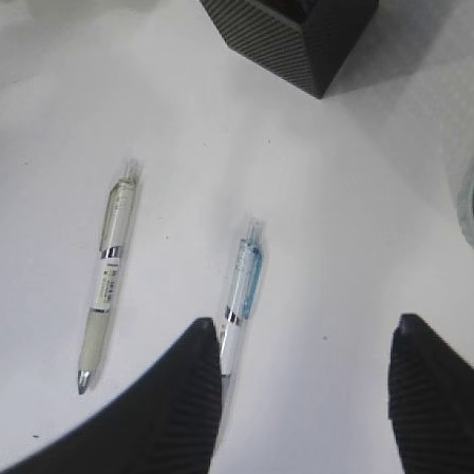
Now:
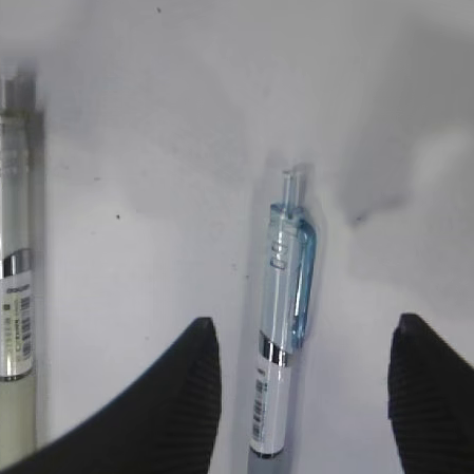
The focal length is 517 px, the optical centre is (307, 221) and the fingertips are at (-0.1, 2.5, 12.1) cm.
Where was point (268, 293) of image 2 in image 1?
[233, 284]
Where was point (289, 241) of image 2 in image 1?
[247, 257]
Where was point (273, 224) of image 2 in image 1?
[241, 248]
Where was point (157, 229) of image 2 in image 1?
[184, 246]
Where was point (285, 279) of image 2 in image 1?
[243, 276]
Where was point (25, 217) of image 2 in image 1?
[124, 231]
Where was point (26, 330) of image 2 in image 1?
[111, 288]
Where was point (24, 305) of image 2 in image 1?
[113, 274]
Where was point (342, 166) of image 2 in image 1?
[280, 222]
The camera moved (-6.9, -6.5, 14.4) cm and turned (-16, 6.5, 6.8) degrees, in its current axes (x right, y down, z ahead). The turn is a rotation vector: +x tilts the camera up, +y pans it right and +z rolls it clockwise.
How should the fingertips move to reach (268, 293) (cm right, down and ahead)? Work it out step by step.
Match in image 1: (233, 284)
Lens distortion: small
With the camera's turn undone = (233, 284) rotated by (16, -6.5, -6.8) degrees = (171, 151)
Parallax in y = 151 - 293 = -142 px
Pixels from centre = 151 - 221 = -70 px
Depth = (focal length * move down - pixels from centre * move ahead) / parallax = (517 * (-6.5) - (-70) * 14.4) / (-142) = (-3360.5 - (-1008)) / (-142) = -2352.5 / (-142) = 16.6 cm
Right of the camera = (x - centre x) * depth / focal length = (268 - 307) * 16.6 / 517 = -1.3 cm
Down from the camera = (y - centre y) * depth / focal length = (293 - 221) * 16.6 / 517 = 2.3 cm
Offset = (right, down, depth) - fingertips = (-1.3, 2.3, 16.6) - (-0.1, 2.5, 12.1) = (-1.2, -0.2, 4.5) cm
Would the fingertips close on that exact spot? no
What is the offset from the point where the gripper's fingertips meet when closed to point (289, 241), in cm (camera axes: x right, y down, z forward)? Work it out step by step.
Match in image 1: (247, 257)
Lens distortion: small
With the camera's turn undone = (247, 257) rotated by (16, -6.5, -6.8) degrees = (181, 121)
Parallax in y = 121 - 241 = -120 px
Pixels from centre = 121 - 221 = -100 px
Depth = (focal length * move down - pixels from centre * move ahead) / parallax = (517 * (-6.5) - (-100) * 14.4) / (-120) = (-3360.5 - (-1440)) / (-120) = -1920.5 / (-120) = 16.0 cm
Right of the camera = (x - centre x) * depth / focal length = (289 - 307) * 16.0 / 517 = -0.6 cm
Down from the camera = (y - centre y) * depth / focal length = (241 - 221) * 16.0 / 517 = 0.6 cm
Offset = (right, down, depth) - fingertips = (-0.6, 0.6, 16.0) - (-0.1, 2.5, 12.1) = (-0.5, -1.9, 3.9) cm
Would the fingertips close on that exact spot? no
